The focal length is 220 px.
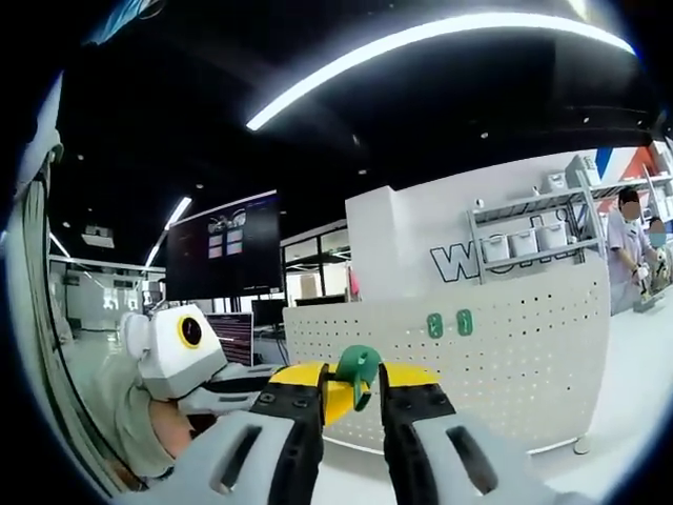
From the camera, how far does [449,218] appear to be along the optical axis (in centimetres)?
270.3

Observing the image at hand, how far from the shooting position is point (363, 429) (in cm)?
39.0

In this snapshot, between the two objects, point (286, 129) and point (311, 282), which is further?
point (311, 282)

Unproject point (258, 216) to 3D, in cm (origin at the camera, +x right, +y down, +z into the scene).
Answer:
(-31.2, -14.5, 71.1)

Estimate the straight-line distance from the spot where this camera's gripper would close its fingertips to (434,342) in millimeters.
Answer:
267

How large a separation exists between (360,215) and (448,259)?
137.7cm

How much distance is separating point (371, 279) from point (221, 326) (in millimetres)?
2306

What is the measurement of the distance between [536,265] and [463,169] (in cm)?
163.5

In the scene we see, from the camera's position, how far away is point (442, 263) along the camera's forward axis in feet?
8.908

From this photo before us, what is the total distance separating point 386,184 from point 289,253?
9.224ft

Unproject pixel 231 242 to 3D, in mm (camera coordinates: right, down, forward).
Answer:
(-414, -56, 709)

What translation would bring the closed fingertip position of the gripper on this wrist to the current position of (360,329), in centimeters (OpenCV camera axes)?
(1.1, 8.4, 29.2)

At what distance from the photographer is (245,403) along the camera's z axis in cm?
10.5

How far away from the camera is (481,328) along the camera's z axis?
30.1cm

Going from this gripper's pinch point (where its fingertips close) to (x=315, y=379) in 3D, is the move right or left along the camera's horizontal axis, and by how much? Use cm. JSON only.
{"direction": "left", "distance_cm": 2.4}

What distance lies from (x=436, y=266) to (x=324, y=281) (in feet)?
7.425

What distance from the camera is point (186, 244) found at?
29.08 inches

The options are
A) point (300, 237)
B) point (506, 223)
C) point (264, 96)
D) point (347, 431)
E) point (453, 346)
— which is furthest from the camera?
point (300, 237)

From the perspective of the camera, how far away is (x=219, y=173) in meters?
2.398

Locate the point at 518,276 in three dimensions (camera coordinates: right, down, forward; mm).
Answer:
(2080, 218, 2142)

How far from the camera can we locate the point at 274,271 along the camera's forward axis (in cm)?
67.3

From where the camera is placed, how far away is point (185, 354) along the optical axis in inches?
4.57

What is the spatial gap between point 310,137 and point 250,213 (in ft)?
6.518

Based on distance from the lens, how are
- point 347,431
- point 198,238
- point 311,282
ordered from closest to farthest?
point 347,431 → point 198,238 → point 311,282

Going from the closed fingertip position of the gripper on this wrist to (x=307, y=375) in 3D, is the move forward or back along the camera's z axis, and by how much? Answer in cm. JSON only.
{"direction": "back", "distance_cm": 4.8}

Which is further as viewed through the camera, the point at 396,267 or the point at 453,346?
the point at 396,267

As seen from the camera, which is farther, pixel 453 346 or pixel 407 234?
pixel 407 234
